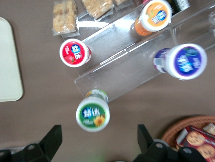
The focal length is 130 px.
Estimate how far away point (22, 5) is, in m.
0.397
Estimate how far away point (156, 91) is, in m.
0.441
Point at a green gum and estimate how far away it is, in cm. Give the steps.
Location: (92, 113)
Opposite edges: (75, 112), (108, 108)
Size in pixels = √((108 − 75)² + (112 − 108)²) = 33 px
Actual size ≈ 5.3 cm
Depth = focal length × actual size ÷ size in pixels = 130 × 5.3 ÷ 33 = 20.9 cm
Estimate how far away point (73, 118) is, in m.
0.457
